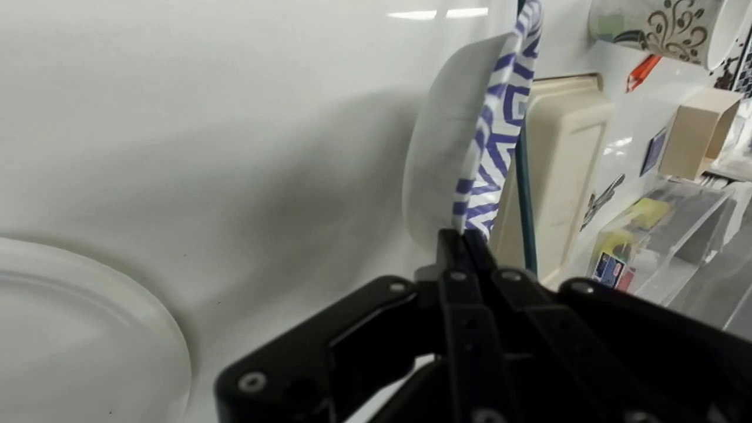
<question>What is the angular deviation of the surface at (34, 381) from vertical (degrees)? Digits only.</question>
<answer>85</answer>
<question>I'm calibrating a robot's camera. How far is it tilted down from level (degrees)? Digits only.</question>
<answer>41</answer>
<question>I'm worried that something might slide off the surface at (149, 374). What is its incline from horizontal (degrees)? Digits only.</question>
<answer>35</answer>
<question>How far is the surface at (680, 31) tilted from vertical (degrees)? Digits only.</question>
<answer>7</answer>
